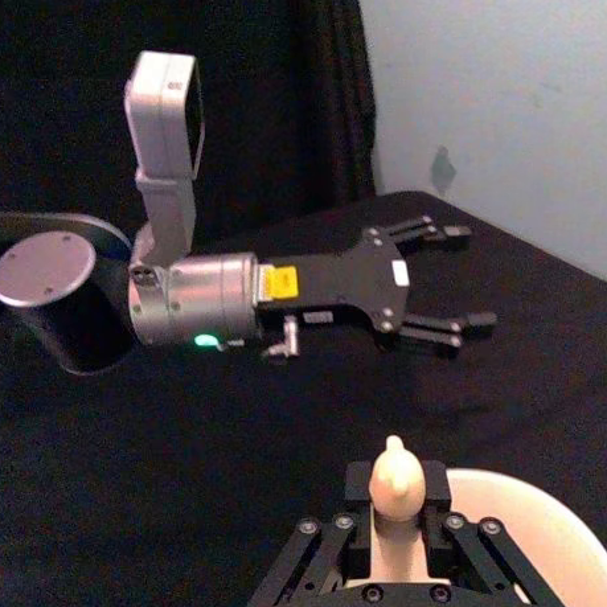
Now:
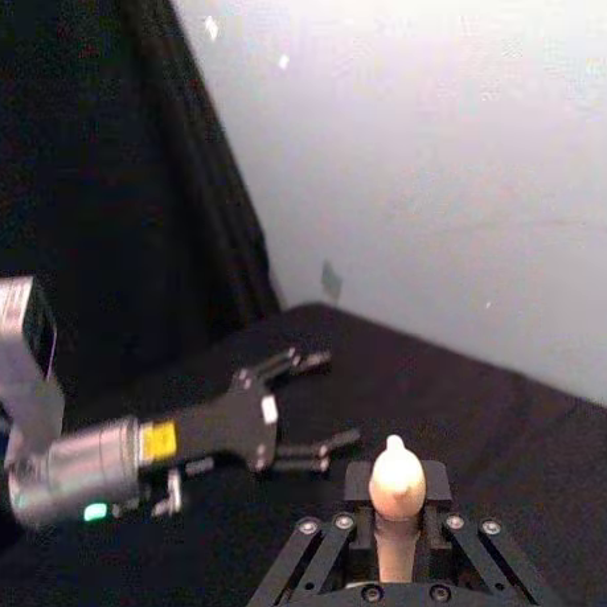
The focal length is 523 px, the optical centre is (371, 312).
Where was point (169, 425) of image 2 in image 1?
[292, 269]
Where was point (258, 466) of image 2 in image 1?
[385, 327]
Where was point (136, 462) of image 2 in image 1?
[255, 299]
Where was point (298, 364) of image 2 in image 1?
[434, 232]
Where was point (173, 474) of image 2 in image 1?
[290, 320]
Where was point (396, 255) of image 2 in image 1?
[531, 149]
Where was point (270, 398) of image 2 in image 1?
[401, 262]
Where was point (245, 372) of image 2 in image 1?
[374, 231]
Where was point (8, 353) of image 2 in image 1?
[164, 134]
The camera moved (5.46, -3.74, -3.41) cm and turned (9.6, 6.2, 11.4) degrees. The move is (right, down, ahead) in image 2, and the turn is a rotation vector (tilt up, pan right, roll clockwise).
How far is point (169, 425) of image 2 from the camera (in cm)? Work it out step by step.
In image 1: (292, 269)
Lens distortion: small
Without the rotation = (292, 269) rotated by (-9.6, -6.2, -11.4) degrees = (234, 379)
Shift in x = 234 − 169 = 65 px
Pixels from centre = 234 − 371 = -137 px
Depth = (focal length × move right − pixels from centre × move ahead) ÷ shift = (523 × 5.46 − (-137) × (-3.41)) ÷ 65 = (2855.58 − 467.17) ÷ 65 = 2388.41 ÷ 65 = 36.7 cm
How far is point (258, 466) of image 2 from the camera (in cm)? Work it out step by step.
In image 1: (385, 327)
Lens distortion: small
Without the rotation = (385, 327) rotated by (-9.6, -6.2, -11.4) degrees = (340, 418)
Shift in x = 340 − 258 = 82 px
Pixels from centre = 340 − 371 = -31 px
Depth = (focal length × move right − pixels from centre × move ahead) ÷ shift = (523 × 5.46 − (-31) × (-3.41)) ÷ 82 = (2855.58 − 105.71) ÷ 82 = 2749.87 ÷ 82 = 33.5 cm
